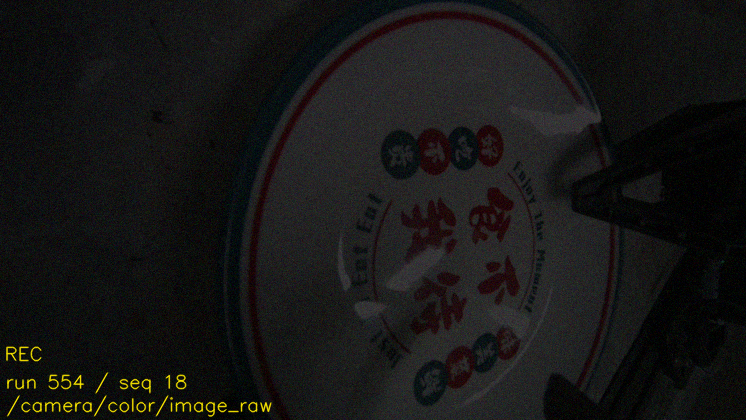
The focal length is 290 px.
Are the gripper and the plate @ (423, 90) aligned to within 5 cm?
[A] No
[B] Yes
A

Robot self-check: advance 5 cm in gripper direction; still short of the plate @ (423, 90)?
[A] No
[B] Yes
B

